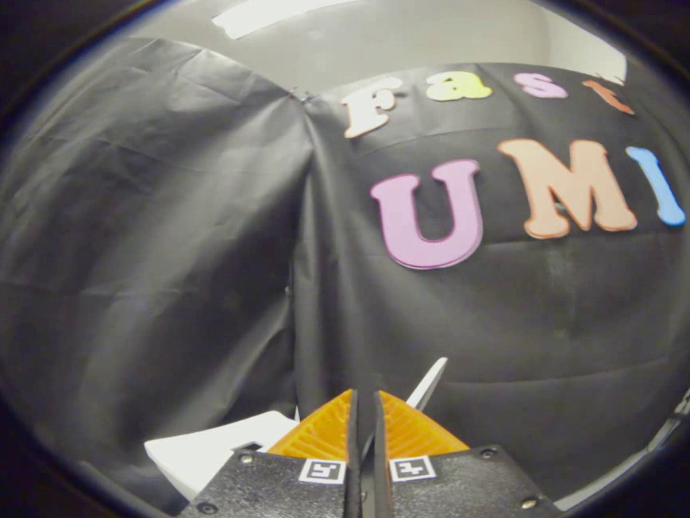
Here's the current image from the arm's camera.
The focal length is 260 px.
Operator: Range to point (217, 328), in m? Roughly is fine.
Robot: 0.45 m.
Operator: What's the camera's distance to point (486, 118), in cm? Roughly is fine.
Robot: 51 cm.
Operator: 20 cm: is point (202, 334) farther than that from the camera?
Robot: Yes.
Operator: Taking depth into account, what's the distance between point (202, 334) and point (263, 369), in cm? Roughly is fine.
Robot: 16 cm.
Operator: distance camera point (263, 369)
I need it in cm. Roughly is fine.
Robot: 48 cm.
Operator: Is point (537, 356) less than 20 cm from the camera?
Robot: No.
